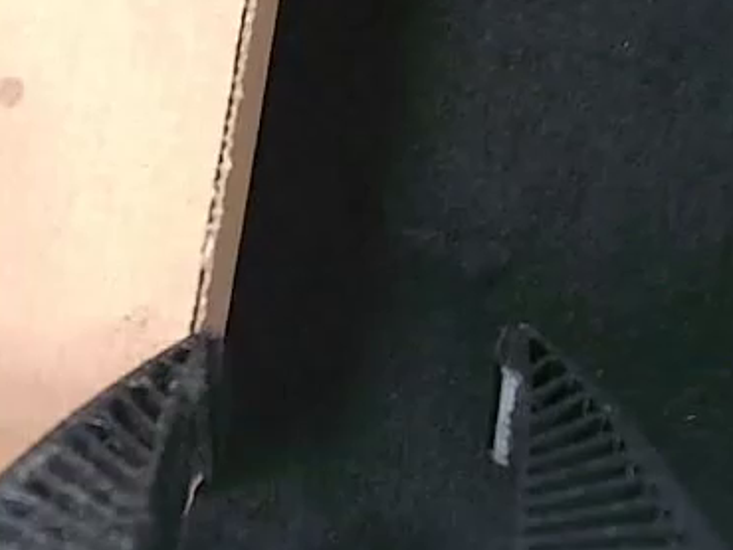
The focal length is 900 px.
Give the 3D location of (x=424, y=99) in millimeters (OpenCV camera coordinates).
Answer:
(12, -36, 182)

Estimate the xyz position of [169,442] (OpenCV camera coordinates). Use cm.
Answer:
(-2.4, 2.1, 11.0)

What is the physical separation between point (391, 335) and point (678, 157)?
0.218 feet

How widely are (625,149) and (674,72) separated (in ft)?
0.060

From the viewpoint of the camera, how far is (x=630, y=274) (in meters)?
0.180

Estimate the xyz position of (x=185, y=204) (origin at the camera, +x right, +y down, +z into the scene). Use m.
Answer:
(-0.037, -0.014, 0.179)

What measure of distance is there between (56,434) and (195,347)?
26 mm

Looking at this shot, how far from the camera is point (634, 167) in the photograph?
182 mm

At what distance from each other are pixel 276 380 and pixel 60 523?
0.085 meters

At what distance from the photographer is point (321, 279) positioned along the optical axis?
0.588 feet

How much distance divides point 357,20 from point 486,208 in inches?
1.84

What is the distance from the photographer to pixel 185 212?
0.179 m

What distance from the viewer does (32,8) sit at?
7.11 inches

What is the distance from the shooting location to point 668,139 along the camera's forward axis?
0.599ft

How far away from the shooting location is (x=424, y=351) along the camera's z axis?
0.178 meters

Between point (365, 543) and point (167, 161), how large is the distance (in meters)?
0.085

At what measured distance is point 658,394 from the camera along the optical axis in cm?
17.9

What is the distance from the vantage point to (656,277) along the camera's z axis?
0.180 metres
